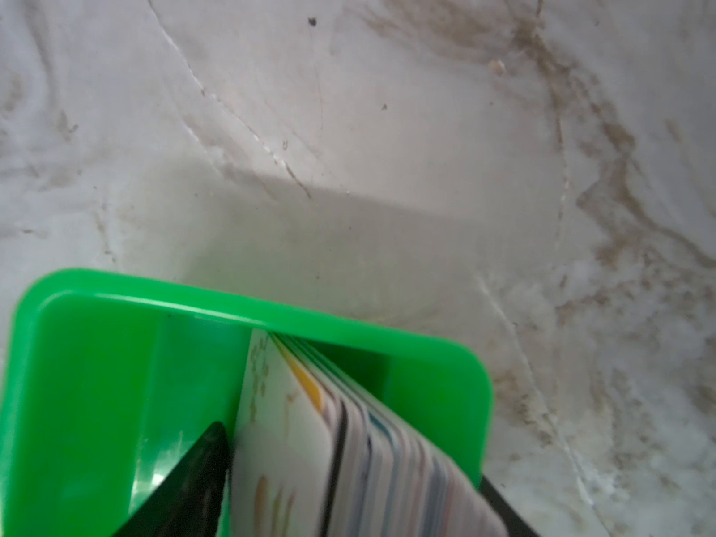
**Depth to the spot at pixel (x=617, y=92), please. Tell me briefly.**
The camera is 4.6 inches from the spot at pixel (x=617, y=92).

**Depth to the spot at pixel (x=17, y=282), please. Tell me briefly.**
The camera is 3.3 inches from the spot at pixel (x=17, y=282).

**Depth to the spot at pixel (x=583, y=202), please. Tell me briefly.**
The camera is 4.6 inches from the spot at pixel (x=583, y=202).

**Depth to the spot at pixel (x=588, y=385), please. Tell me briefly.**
The camera is 4.6 inches from the spot at pixel (x=588, y=385).

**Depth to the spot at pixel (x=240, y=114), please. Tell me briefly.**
The camera is 3.7 inches from the spot at pixel (x=240, y=114).

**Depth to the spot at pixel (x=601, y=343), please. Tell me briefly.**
The camera is 4.7 inches from the spot at pixel (x=601, y=343).

